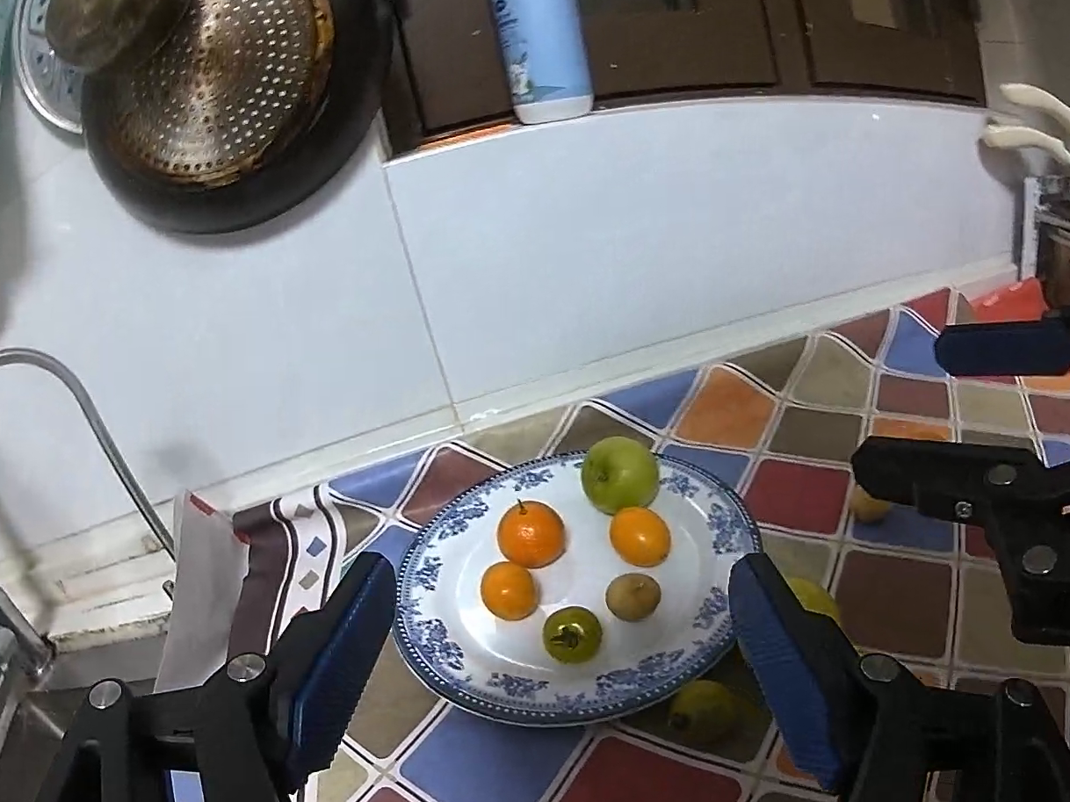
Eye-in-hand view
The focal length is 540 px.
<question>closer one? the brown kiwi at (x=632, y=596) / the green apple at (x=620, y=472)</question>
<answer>brown kiwi</answer>
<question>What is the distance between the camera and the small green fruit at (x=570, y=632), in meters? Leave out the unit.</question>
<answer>0.244</answer>
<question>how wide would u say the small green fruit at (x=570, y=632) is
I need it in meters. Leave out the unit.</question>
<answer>0.029</answer>
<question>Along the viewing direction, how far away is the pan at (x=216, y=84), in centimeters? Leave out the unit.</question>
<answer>22.4</answer>
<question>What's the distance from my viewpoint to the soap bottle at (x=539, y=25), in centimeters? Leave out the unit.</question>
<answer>30.3</answer>
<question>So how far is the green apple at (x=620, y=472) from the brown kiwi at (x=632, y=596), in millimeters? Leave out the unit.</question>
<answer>87</answer>
